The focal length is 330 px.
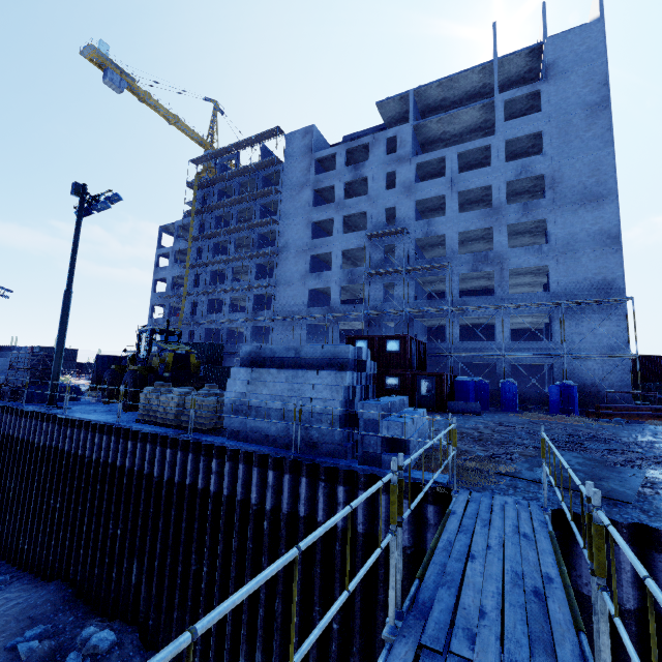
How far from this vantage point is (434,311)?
3041 cm

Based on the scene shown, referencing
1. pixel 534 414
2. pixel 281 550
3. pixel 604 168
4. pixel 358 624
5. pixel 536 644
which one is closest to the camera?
pixel 536 644

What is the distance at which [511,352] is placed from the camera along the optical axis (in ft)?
89.6

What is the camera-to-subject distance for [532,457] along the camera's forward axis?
9.53 meters

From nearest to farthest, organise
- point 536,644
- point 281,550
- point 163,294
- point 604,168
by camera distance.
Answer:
point 536,644
point 281,550
point 604,168
point 163,294

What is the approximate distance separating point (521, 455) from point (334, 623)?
6.84m

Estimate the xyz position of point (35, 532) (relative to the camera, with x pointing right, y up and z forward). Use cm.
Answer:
(-1185, -807, 1328)

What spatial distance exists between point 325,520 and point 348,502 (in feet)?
2.44

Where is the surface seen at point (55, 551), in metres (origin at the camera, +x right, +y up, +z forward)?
(-10.46, -8.38, 12.55)

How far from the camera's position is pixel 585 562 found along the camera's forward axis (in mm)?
5434

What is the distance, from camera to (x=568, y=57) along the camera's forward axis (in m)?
28.3

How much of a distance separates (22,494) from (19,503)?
58 cm

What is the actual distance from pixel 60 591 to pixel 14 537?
453 cm

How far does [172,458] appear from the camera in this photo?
10328 mm

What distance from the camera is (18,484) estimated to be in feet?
47.3

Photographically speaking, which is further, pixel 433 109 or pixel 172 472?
pixel 433 109

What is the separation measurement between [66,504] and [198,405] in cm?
676

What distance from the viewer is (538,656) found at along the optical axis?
2.62 m

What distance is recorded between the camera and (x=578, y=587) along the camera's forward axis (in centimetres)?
548

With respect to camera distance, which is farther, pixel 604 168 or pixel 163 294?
pixel 163 294

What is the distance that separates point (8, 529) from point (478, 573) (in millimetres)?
19884

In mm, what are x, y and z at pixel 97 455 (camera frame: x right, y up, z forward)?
(-8539, -4563, 12117)

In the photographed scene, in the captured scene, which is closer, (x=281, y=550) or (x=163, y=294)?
(x=281, y=550)
